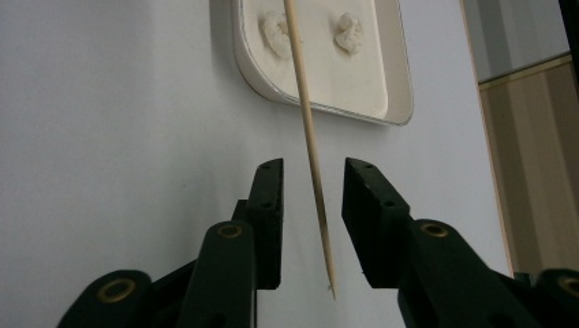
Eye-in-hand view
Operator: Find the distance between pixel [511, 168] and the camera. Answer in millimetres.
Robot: 1195 millimetres.
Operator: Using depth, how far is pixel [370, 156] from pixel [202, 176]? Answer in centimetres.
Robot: 12.5 centimetres.
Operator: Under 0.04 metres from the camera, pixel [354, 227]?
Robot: No.
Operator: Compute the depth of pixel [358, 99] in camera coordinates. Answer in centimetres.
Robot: 20.3 centimetres.
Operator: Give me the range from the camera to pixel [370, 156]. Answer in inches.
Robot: 8.1 inches.
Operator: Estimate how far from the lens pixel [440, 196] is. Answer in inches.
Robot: 10.5 inches.
